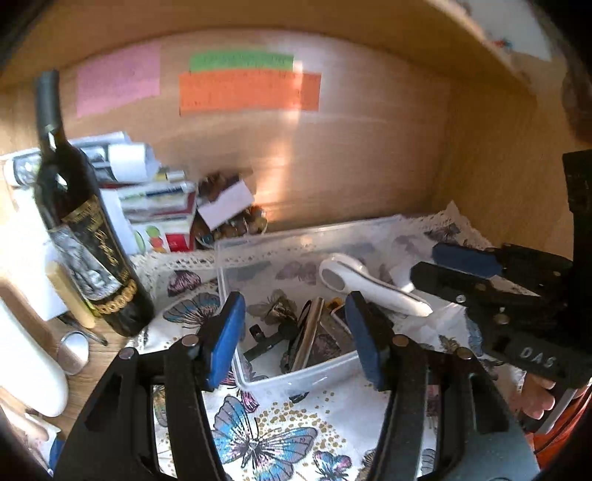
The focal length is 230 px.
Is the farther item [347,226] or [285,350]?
[347,226]

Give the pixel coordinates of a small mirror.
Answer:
[74,352]

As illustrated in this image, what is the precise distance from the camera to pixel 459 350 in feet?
0.211

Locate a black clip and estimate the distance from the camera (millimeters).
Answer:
[265, 342], 197 millimeters

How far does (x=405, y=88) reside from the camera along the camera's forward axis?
0.316 meters

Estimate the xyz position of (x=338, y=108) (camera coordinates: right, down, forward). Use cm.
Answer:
(6.8, -21.0, 31.7)

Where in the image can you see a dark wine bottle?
(87, 244)

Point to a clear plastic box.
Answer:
(296,383)

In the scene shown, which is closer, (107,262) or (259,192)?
(107,262)

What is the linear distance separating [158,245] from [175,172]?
0.328 feet

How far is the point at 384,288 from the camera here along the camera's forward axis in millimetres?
241

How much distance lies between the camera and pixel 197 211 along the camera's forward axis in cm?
27.7

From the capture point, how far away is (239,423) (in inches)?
5.57

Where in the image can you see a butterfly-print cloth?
(259, 437)

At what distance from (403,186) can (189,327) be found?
18.53 inches

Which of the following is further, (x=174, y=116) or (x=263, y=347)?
(x=174, y=116)

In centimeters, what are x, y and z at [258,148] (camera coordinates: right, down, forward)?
(-5.7, -13.7, 32.2)

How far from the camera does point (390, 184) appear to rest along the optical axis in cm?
43.5

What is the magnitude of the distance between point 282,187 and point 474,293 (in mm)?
325

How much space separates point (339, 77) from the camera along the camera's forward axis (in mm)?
283

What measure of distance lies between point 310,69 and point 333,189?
0.217 metres

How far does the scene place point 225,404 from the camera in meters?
0.155
